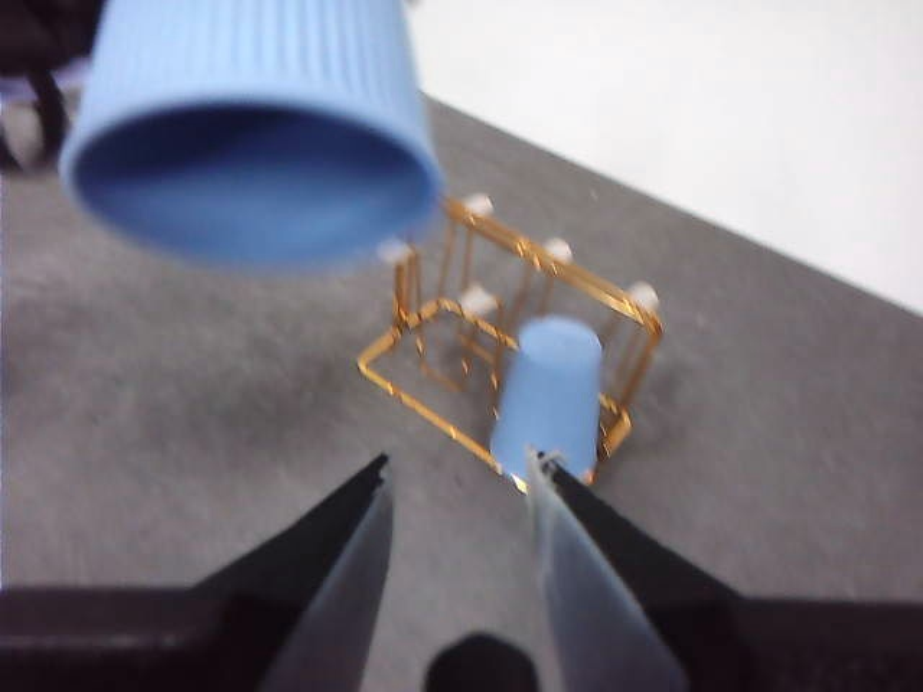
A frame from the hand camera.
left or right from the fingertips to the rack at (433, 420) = Left
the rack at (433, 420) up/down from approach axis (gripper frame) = 19.2 cm down
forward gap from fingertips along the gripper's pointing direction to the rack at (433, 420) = 38.3 cm
